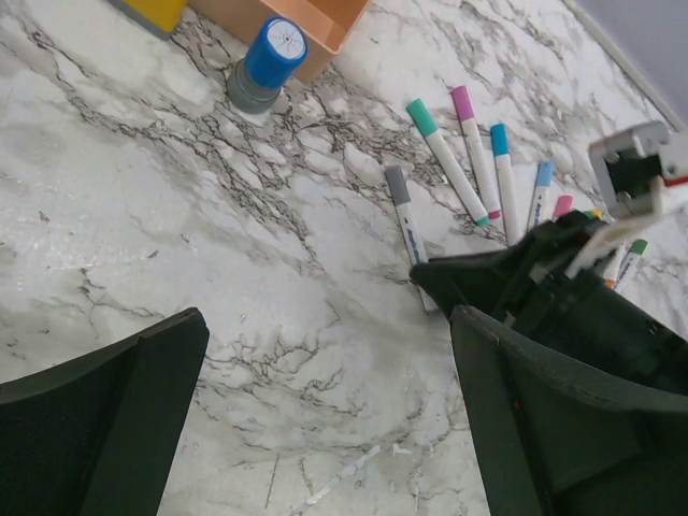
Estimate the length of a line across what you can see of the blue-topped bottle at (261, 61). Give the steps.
Real size ≈ 2.6 cm
Edge pixels: (248, 52), (286, 79)
Size in pixels = √((286 − 248)² + (79 − 52)²) = 47 px
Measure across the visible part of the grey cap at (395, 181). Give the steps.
Real size ≈ 3.0 cm
Edge pixels: (391, 166), (402, 203)
Size in pixels = √((402 − 391)² + (203 − 166)²) = 39 px
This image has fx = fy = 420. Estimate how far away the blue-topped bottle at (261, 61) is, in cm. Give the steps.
Distance from the camera = focal length × real size / size in pixels = 420 × 2.6 / 47 = 23.2 cm
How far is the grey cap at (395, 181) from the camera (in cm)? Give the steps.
Distance from the camera = focal length × real size / size in pixels = 420 × 3.0 / 39 = 32.3 cm
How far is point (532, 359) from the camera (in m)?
0.094
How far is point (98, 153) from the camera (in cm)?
23.2
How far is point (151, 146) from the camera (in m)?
0.247
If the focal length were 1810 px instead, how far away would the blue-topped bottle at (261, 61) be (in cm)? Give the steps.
Distance from the camera = focal length × real size / size in pixels = 1810 × 2.6 / 47 = 100.1 cm
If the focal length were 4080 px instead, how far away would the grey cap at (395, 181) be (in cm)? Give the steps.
Distance from the camera = focal length × real size / size in pixels = 4080 × 3.0 / 39 = 313.8 cm
